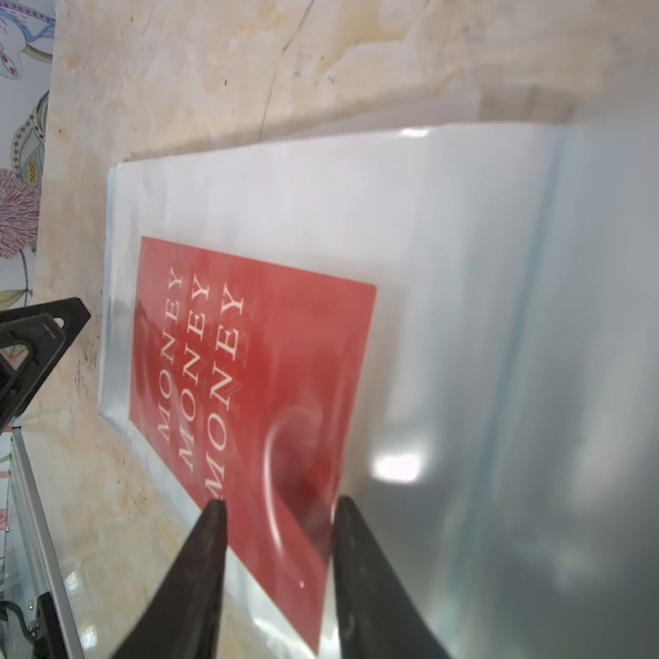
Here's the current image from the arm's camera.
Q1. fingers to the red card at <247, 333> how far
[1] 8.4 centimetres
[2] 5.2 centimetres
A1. [2]

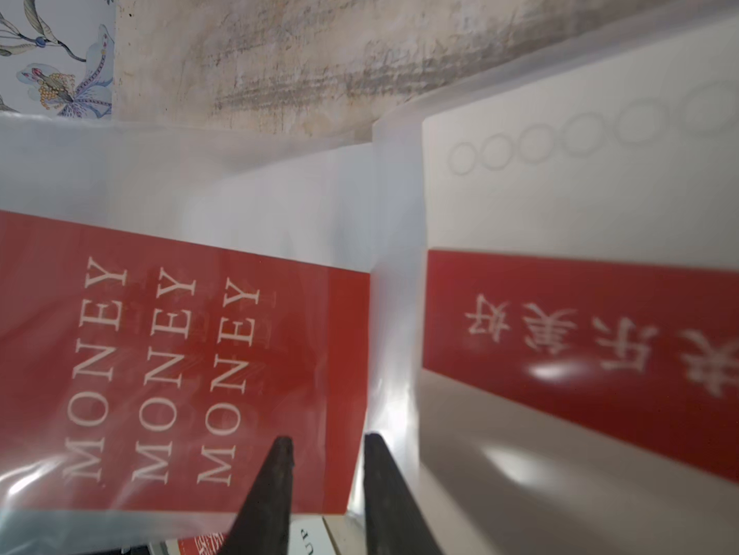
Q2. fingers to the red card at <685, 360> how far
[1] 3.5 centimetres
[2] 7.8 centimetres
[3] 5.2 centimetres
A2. [2]

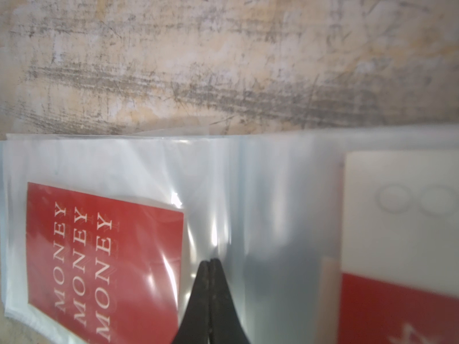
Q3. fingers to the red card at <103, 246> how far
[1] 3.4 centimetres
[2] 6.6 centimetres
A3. [2]

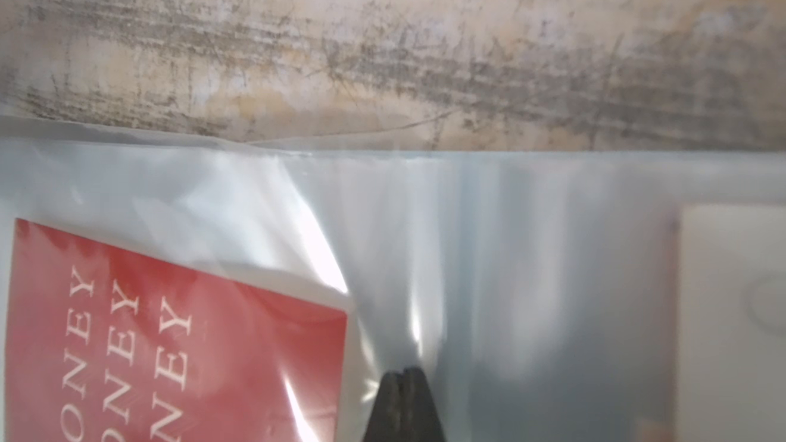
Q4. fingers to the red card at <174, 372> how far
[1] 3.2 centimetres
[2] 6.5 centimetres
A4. [2]

